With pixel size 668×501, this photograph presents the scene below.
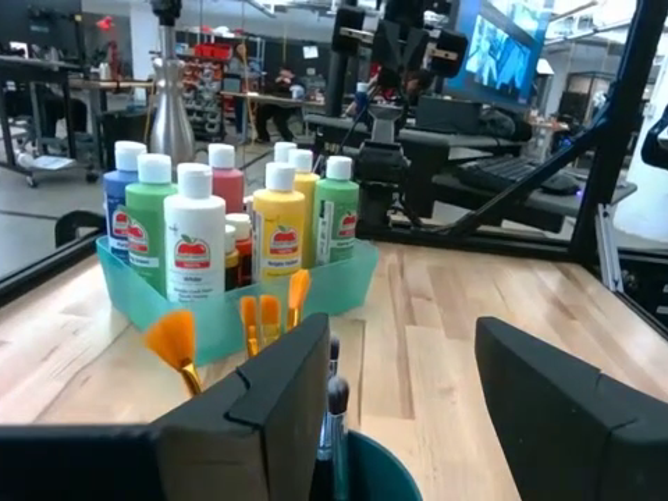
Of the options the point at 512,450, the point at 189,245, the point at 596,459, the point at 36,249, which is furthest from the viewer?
the point at 36,249

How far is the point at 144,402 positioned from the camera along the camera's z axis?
0.295 metres

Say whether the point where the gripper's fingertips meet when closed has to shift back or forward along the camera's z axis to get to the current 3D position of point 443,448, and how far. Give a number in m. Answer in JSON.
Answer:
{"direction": "forward", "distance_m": 0.189}

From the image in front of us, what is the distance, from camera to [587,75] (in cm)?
347.8

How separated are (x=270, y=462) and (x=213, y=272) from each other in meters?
0.326

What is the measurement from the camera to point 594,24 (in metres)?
3.369

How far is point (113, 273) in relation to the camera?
0.407m

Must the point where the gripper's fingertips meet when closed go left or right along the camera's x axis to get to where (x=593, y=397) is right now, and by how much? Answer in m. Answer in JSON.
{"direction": "right", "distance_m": 0.021}

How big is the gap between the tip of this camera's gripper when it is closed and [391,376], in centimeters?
26.8

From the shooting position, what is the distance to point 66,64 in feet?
9.086

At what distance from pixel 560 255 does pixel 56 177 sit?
10.506 feet

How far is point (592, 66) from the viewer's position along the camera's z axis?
3.463m

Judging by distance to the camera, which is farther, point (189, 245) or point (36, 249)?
point (36, 249)

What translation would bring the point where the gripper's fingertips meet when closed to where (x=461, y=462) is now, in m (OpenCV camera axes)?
(0.067, 0.120, 0.181)

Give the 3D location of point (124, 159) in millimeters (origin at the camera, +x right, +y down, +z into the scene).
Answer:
(-184, -80, 409)

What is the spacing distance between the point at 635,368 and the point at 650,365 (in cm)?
2.1

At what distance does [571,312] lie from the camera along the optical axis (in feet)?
1.598

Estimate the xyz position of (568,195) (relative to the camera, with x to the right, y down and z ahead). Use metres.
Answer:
(0.442, -0.103, 0.819)

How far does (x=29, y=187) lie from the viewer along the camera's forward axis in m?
2.821

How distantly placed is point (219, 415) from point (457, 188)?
808 millimetres

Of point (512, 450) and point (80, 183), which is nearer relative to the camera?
point (512, 450)

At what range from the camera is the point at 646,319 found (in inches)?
19.19

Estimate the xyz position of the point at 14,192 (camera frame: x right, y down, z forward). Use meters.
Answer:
(-1.843, -0.334, 2.715)

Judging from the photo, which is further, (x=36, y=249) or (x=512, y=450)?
(x=36, y=249)

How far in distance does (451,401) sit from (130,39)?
11.408 feet

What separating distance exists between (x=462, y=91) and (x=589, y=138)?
1.320 feet

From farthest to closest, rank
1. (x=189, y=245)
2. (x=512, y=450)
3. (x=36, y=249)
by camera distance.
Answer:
(x=36, y=249)
(x=189, y=245)
(x=512, y=450)
